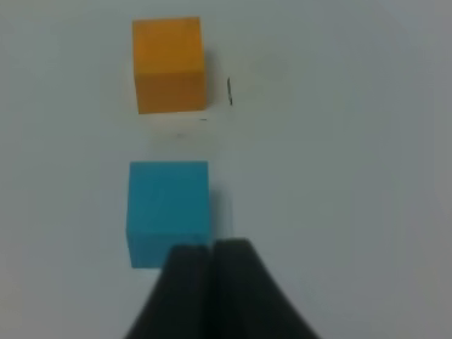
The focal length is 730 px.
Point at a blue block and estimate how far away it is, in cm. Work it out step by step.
Pixel: (168, 216)
Edges: (128, 215), (209, 215)
Size in pixels = 209 − 128 = 81 px
Physical size ≈ 4.0 cm
Distance from the camera = focal length × physical size ÷ size in pixels = 730 × 4.0 ÷ 81 = 36.0 cm
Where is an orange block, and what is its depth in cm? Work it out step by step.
Pixel: (170, 83)
Edges: (166, 18), (171, 110)
Size in pixels = √((171 − 166)² + (110 − 18)²) = 92 px
Physical size ≈ 5.4 cm
Distance from the camera = focal length × physical size ÷ size in pixels = 730 × 5.4 ÷ 92 = 42.8 cm
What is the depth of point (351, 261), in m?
0.369
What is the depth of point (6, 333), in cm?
35.4
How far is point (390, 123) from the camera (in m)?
0.420
